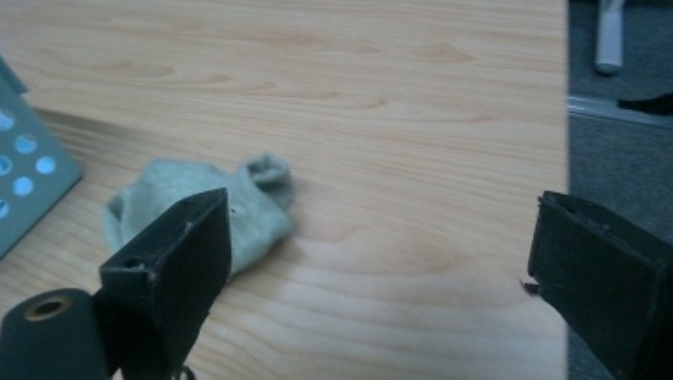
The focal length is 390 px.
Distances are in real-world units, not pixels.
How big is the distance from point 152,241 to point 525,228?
0.164 metres

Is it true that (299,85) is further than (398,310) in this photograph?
Yes

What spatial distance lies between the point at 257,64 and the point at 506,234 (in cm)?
21.4

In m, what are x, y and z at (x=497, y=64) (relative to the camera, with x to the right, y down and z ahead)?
(0.112, -0.088, 0.267)

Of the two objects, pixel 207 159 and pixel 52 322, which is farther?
pixel 207 159

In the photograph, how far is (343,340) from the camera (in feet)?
0.504

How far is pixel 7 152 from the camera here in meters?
0.184

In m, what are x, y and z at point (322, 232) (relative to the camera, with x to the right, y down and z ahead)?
(-0.007, 0.021, 0.188)

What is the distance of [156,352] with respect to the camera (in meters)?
0.067

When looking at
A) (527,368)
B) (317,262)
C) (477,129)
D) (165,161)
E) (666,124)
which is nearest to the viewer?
(527,368)

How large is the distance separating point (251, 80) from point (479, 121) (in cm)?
15.9

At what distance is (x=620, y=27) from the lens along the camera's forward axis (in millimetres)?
1306

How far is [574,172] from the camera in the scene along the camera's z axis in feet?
3.196

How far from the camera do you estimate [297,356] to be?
15.1 cm

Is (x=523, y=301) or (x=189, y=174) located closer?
(x=523, y=301)

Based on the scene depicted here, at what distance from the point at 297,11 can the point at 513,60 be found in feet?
0.619

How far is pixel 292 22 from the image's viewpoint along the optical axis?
0.331 metres

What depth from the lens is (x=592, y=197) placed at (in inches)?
36.13

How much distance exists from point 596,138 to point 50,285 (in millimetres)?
1221

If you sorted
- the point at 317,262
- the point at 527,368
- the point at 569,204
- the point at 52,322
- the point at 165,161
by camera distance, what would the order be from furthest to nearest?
1. the point at 165,161
2. the point at 317,262
3. the point at 527,368
4. the point at 569,204
5. the point at 52,322

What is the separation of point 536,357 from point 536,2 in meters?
0.298

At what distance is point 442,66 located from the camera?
0.271 meters

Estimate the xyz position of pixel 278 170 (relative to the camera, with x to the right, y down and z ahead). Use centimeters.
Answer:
(-2.7, -0.9, 18.2)
